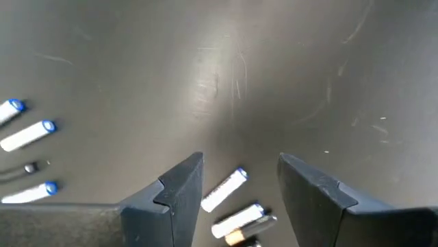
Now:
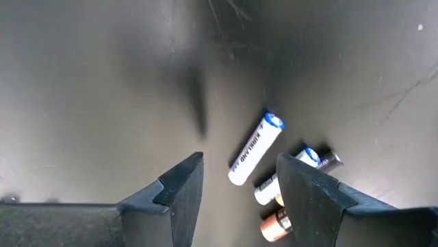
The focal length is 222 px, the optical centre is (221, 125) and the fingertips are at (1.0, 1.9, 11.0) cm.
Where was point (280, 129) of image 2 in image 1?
[245, 179]
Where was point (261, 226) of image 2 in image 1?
out of view
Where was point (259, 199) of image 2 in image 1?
[214, 232]
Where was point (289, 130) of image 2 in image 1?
[250, 184]
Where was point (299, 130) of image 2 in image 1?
[256, 189]
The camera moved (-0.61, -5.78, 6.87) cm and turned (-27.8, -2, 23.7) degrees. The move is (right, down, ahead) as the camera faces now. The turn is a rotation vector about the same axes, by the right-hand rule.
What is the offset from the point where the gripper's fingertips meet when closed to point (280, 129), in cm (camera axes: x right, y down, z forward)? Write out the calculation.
Match in image 1: (245, 179)
Lens distortion: small
Corrected for the turn = (245, 179) rotated by (27.8, 2, -23.7) degrees = (251, 56)
Disparity in y = 56 − 129 = -73 px
Pixels from centre = 56 − 125 = -69 px
Depth = (focal length × move down − pixels from centre × move ahead) / disparity = (222 × (-5.78) − (-69) × 6.87) / (-73) = (-1283.16 − (-474.03)) / (-73) = -809.13 / (-73) = 11.1 cm
Right of the camera = (x − centre x) × depth / focal length = (280 − 221) × 11.1 / 222 = 2.9 cm
Down from the camera = (y − centre y) × depth / focal length = (129 − 125) × 11.1 / 222 = 0.2 cm
From the fingertips = (right, down, depth) − fingertips = (2.9, 0.2, 11.1) − (1.0, 1.9, 11.0) = (1.9, -1.7, 0.1) cm
Would closing now pinch that exact spot? maybe
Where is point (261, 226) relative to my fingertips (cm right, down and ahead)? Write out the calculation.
Match in image 1: out of view, so can't triangulate
Depth ≈ 15.9 cm
Right of the camera = (x − centre x) × depth / focal length = (261 − 221) × 15.9 / 222 = 2.9 cm
Down from the camera = (y − centre y) × depth / focal length = (226 − 125) × 15.9 / 222 = 7.2 cm
From the fingertips = (right, down, depth) − fingertips = (2.9, 7.2, 15.9) − (1.0, 1.9, 11.0) = (1.9, 5.3, 4.9) cm
Would closing now pinch that exact spot? no
